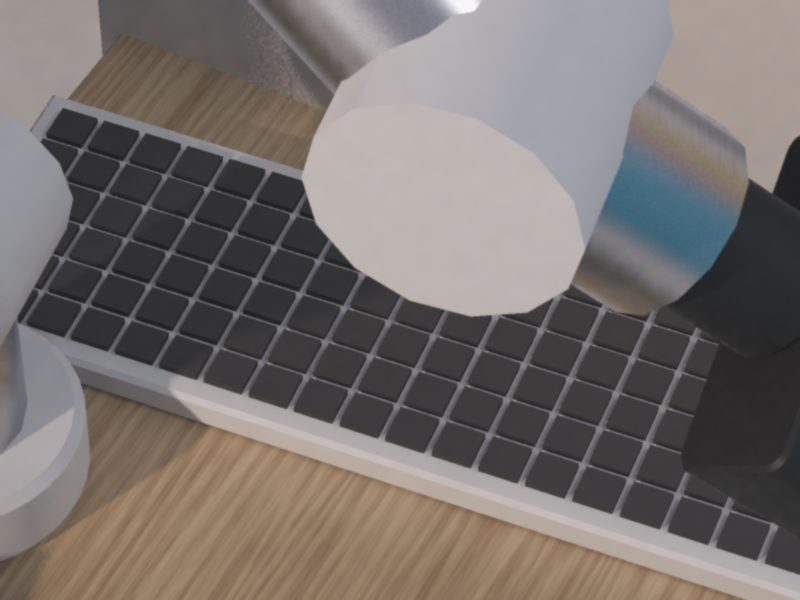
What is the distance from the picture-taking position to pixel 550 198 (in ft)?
2.75

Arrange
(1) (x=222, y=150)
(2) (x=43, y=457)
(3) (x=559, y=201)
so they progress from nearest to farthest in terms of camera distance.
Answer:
(3) (x=559, y=201) < (2) (x=43, y=457) < (1) (x=222, y=150)

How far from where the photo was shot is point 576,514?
1.20 meters

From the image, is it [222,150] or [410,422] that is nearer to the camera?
[410,422]

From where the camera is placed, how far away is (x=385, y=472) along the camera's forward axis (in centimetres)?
122.2

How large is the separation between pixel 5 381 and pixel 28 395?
0.135ft

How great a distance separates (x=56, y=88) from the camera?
266.2cm

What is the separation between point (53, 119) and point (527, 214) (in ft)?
1.72

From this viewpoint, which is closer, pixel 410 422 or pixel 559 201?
pixel 559 201

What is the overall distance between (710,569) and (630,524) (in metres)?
0.04

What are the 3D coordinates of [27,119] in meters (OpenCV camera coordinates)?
(-0.307, -0.149, 2.638)

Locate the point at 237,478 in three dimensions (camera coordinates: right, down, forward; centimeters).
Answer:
(-6.2, 6.9, 122.9)

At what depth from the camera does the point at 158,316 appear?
1260 mm

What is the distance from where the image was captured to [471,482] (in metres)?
1.21

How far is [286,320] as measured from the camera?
1263 millimetres

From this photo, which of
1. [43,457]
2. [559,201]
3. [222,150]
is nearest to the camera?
[559,201]

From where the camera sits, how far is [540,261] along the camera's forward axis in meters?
0.86

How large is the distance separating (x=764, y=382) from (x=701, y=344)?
12.82 inches

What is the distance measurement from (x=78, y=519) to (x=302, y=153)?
209mm

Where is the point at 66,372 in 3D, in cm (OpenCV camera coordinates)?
(-12.7, 2.8, 121.7)

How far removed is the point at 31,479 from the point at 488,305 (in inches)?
13.84

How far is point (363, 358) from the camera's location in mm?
1247

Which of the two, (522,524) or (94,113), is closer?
(522,524)
